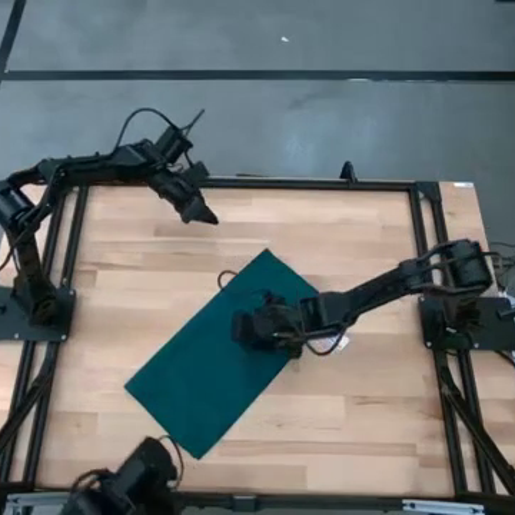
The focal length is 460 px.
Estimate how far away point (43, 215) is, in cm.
74.5
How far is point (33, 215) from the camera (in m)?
0.727
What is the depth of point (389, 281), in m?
0.736
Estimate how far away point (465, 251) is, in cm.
69.5
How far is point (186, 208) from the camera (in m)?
0.924
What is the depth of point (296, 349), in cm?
99.0
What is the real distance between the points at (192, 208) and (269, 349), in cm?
34.4
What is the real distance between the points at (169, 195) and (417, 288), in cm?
53.3
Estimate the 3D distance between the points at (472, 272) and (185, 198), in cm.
57.2
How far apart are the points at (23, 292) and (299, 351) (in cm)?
58.8
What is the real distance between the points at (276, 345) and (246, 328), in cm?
7.4
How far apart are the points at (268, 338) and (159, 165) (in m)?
0.412
